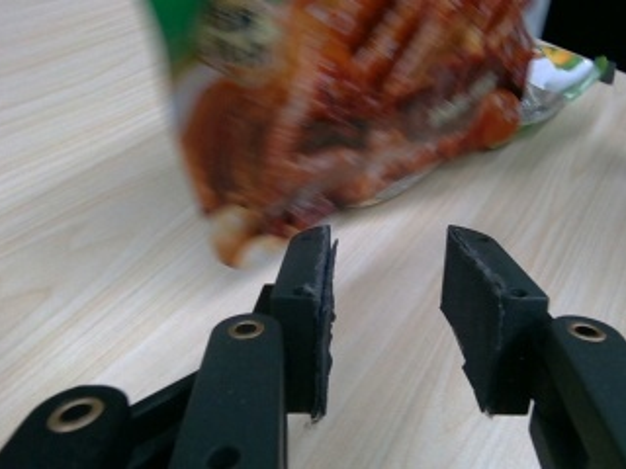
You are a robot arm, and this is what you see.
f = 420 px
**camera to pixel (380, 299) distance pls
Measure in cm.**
approximately 19.8 cm

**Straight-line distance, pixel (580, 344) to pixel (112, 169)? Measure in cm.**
approximately 24.1 cm

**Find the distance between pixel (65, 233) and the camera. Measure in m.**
approximately 0.213 m

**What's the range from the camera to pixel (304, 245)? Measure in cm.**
approximately 9.5 cm

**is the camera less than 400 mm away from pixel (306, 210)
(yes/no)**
yes

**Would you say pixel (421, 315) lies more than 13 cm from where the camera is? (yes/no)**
yes

